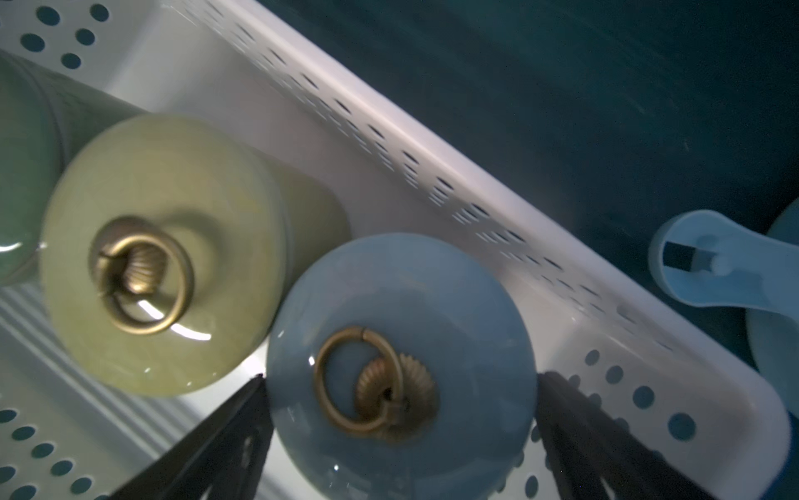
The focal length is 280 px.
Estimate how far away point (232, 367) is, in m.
0.083
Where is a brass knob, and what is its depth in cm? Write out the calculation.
Position in the image: (134, 248)
Edges: (124, 217), (161, 331)
Span in pixels = sqrt((161 - 124)**2 + (331 - 217)**2) = 120 px
True span ~ 3.0 cm
Depth = focal length * true span / span in pixels = 280 * 3.0 / 120 = 7.0 cm
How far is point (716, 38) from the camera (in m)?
0.150
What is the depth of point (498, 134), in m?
0.157
